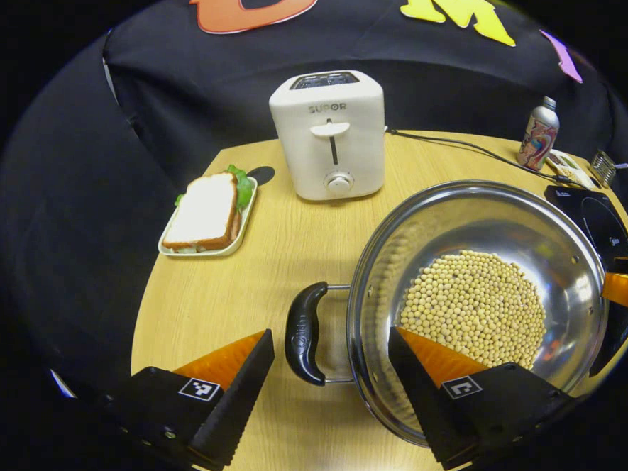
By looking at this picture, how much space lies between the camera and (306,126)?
0.669ft

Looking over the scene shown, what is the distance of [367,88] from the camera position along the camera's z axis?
0.594 feet

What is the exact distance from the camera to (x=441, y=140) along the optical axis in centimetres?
38.0

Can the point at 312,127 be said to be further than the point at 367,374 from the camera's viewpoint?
Yes

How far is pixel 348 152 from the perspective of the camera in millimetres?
231

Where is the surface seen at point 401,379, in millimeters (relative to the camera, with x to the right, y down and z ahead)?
(49, 96, 100)

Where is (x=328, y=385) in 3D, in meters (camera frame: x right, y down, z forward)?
(0.009, 0.145, 0.154)

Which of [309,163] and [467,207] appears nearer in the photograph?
[467,207]

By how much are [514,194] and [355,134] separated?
0.179 m

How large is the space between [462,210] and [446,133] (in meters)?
0.367

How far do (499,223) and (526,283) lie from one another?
0.085 m

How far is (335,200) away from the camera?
0.992 feet

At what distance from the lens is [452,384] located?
5.9 cm

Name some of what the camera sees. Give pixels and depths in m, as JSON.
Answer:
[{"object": "white toaster", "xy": [328, 133], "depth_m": 0.200}, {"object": "sandwich", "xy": [206, 215], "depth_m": 0.269}, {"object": "steel pot", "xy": [486, 223], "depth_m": 0.185}]

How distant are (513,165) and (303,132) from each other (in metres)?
0.415

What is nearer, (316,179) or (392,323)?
(392,323)

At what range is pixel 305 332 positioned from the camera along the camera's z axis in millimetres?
129

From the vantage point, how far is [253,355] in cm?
10.8
